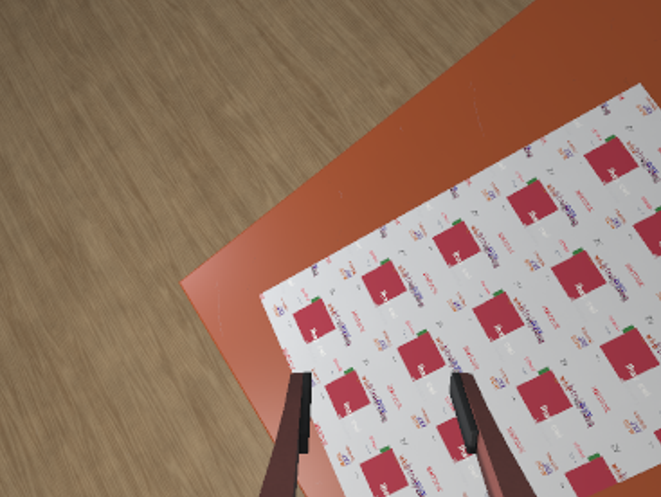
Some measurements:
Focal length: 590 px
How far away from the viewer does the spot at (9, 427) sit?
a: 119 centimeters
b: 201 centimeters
a
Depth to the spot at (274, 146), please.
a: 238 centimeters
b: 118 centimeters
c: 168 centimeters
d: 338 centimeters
b
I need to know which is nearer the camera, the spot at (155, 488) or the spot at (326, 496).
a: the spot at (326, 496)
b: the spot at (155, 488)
a
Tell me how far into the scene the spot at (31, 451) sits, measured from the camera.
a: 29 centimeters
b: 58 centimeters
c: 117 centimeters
c
